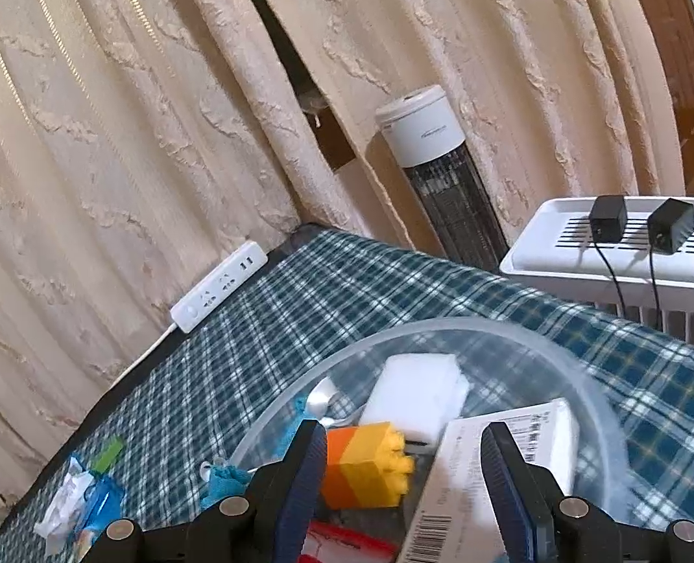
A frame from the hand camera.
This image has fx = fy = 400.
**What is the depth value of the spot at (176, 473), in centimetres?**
31.7

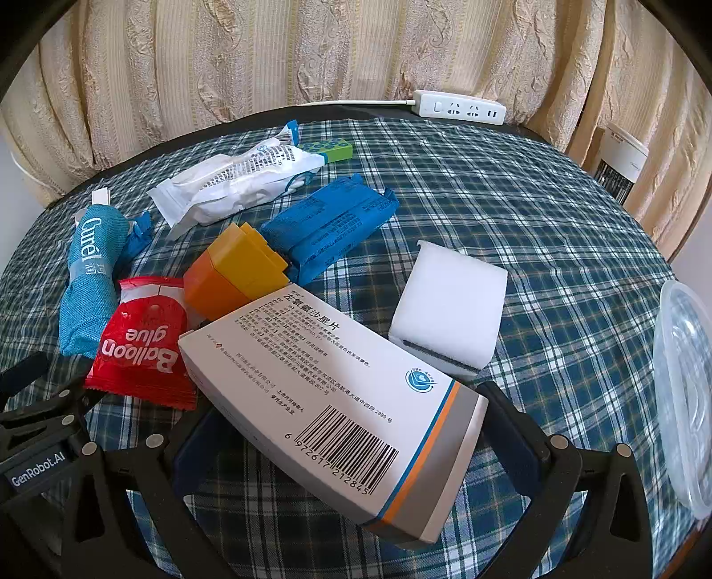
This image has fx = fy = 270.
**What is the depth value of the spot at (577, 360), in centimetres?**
11.9

